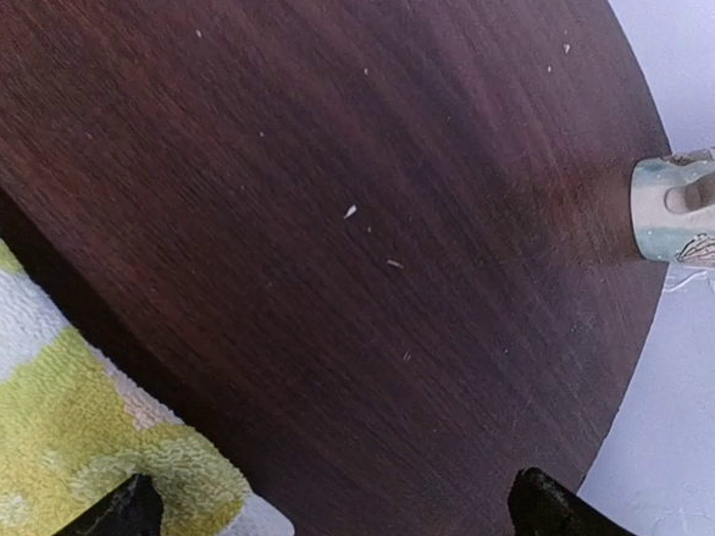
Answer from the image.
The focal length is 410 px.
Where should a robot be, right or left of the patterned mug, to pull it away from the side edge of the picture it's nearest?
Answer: left
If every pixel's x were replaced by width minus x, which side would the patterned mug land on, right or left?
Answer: left
